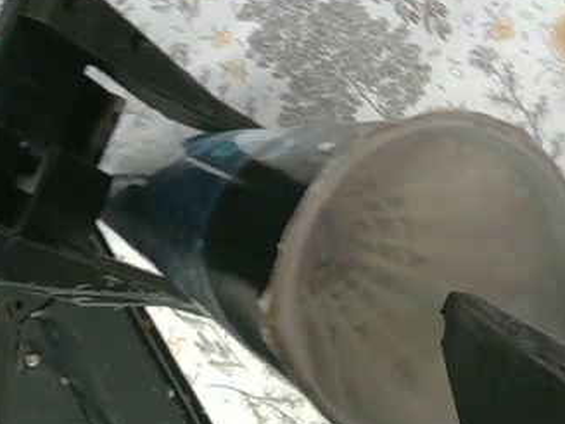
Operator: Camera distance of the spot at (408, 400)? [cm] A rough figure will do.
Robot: 15 cm.
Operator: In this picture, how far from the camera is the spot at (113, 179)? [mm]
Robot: 345 mm.
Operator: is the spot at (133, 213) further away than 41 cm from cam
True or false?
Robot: False.
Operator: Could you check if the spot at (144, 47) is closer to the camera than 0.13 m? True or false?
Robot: False.
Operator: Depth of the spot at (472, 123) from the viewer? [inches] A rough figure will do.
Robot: 6 in.
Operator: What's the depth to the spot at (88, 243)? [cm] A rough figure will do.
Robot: 34 cm.
